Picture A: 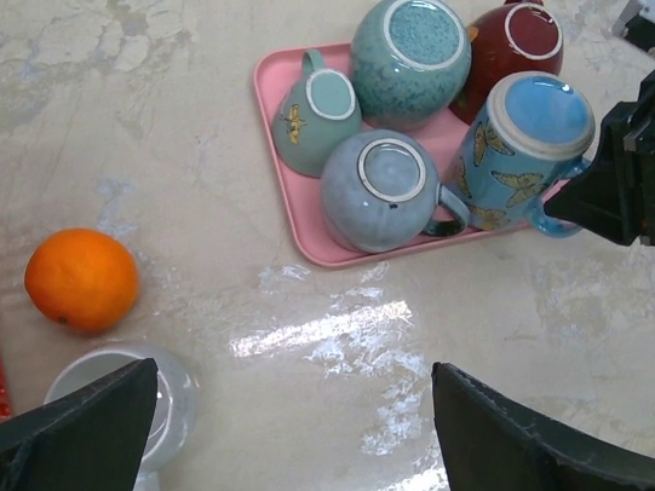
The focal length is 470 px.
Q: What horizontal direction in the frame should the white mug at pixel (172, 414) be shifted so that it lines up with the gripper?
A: Right.
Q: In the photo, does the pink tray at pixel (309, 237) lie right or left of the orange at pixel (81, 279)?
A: Right.
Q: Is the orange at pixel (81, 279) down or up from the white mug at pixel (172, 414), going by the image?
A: Up.
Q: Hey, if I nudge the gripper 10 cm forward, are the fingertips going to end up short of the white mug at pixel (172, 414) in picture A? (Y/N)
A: N.
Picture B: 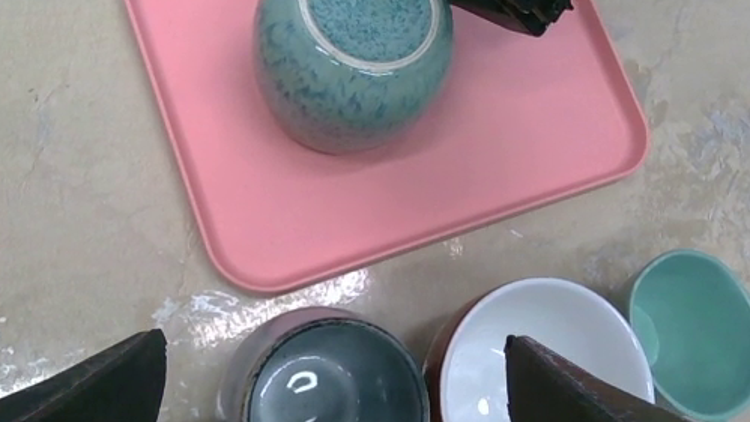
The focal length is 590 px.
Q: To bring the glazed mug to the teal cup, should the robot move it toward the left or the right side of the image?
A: Right.
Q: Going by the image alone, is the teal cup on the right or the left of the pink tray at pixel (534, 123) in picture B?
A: Right.
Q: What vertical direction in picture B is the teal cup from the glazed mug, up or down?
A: Up.
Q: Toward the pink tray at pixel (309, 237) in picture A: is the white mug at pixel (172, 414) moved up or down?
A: Up.
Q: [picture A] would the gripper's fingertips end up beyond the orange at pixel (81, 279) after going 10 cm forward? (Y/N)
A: N.
